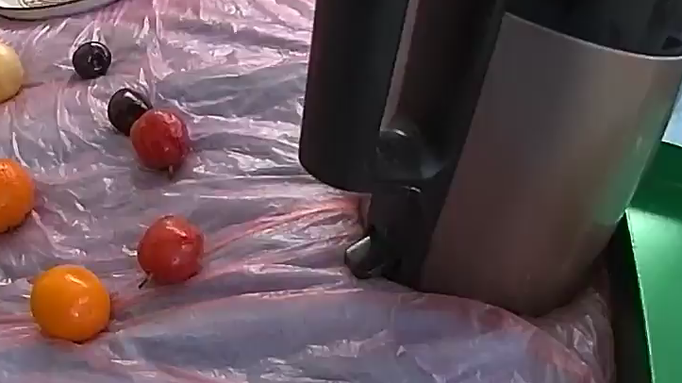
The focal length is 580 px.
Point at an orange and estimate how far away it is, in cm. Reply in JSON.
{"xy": [72, 305], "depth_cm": 25.4}
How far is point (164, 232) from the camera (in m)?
0.277
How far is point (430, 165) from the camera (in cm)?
22.7
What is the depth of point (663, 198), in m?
0.333
